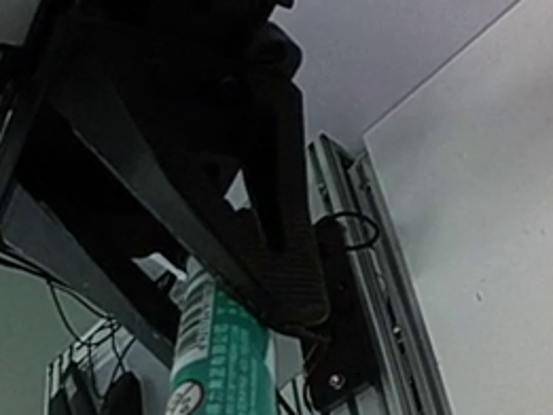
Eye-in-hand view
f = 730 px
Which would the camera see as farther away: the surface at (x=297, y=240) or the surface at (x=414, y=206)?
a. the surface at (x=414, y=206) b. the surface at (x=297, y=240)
a.
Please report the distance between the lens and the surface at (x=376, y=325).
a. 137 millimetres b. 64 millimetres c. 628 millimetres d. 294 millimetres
c.
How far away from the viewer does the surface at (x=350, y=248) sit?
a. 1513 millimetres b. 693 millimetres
b.
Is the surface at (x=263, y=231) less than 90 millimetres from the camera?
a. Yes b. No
b.
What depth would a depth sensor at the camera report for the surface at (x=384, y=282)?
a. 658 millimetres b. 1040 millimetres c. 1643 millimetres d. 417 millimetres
a.
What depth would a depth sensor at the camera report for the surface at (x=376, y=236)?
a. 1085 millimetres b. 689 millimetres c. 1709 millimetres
b.
